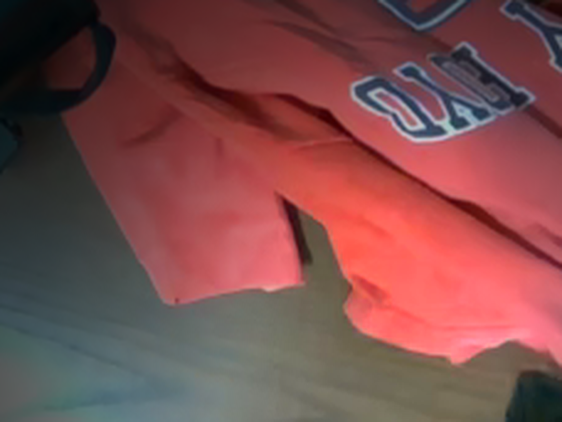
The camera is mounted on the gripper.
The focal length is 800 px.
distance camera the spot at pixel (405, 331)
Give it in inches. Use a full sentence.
Relative to the camera, the spot at pixel (405, 331) sits at a depth of 17.5 in.

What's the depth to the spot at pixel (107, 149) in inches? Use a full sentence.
Seen from the camera, the spot at pixel (107, 149) lies at a depth of 16.2 in.

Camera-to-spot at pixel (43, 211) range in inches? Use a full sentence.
The spot at pixel (43, 211) has a depth from the camera of 17.1 in.

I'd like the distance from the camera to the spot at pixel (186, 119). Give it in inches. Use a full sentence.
Relative to the camera, the spot at pixel (186, 119) sits at a depth of 16.1 in.

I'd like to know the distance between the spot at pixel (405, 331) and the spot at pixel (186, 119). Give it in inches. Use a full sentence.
The vector from the spot at pixel (405, 331) to the spot at pixel (186, 119) has a length of 6.2 in.

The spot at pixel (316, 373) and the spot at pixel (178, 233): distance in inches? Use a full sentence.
The distance of the spot at pixel (316, 373) from the spot at pixel (178, 233) is about 4.4 in.

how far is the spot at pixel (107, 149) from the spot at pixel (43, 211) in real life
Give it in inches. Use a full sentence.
A string stretched from the spot at pixel (43, 211) to the spot at pixel (107, 149) would measure 2.3 in.

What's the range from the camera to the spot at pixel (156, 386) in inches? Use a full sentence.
The camera sees the spot at pixel (156, 386) at a depth of 17.7 in.

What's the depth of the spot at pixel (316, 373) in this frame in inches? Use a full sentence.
In camera coordinates, the spot at pixel (316, 373) has a depth of 18.2 in.

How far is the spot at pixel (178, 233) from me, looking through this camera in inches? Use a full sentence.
The camera is separated from the spot at pixel (178, 233) by 16.7 in.

